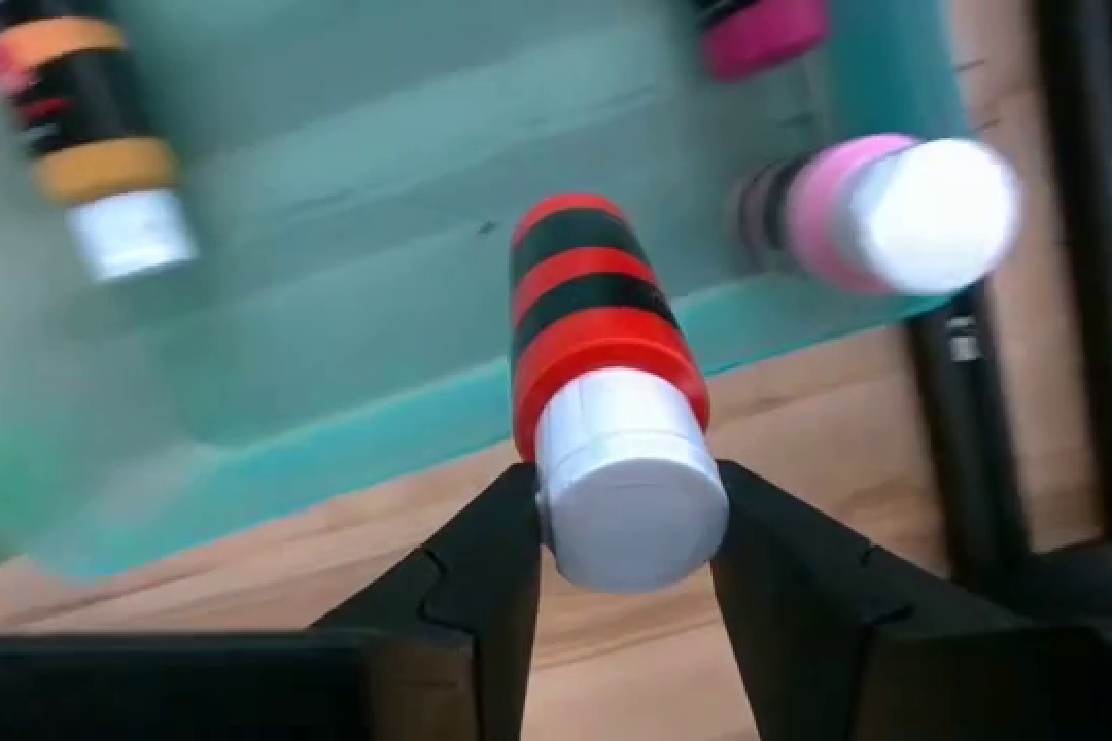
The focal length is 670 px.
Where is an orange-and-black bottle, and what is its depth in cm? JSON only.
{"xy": [85, 124], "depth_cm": 18.6}
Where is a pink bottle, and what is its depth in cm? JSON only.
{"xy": [886, 206], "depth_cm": 11.6}
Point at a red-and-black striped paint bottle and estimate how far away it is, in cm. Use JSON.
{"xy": [587, 309], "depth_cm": 11.3}
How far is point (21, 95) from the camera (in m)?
0.18
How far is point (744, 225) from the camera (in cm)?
20.5
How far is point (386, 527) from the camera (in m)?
0.24
